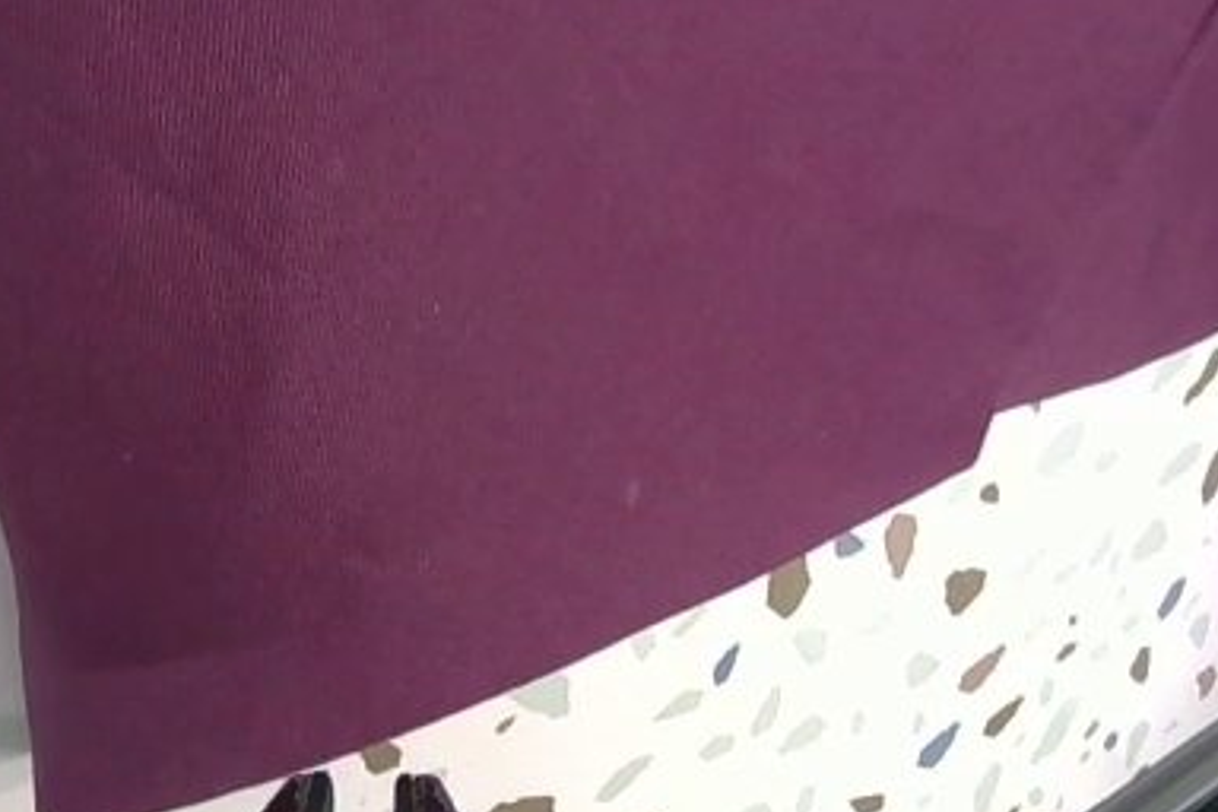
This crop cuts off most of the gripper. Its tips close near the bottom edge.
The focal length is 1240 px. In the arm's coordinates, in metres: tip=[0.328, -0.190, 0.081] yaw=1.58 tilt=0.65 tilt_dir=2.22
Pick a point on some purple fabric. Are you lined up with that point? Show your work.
Purple fabric: pixel (467, 226)
Where the gripper would land if lowered vertically: (240, 654)
Gap right in the picture ≈ 0.032 m
Gap up in the picture ≈ 0.059 m
Picture right, in the arm's axes = (cos(yaw), sin(yaw)) = (cos(1.58), sin(1.58)) = (-0.009, 1.000)
Picture up, in the arm's axes = (-sin(yaw), cos(yaw)) = (-1.000, -0.009)
Move = gap right × picture right + gap up × picture up = 0.032 × (-0.009, 1.000) + 0.059 × (-1.000, -0.009) = (-0.059, 0.031) m
Target = tip + move = (0.328, -0.190) + (-0.059, 0.031) = (0.269, -0.159) m
Length of the move = √((-0.059)² + 0.031²) = 0.067 m
Lined up (within 0.02 m)? 0.067 ≥ 0.02, so no
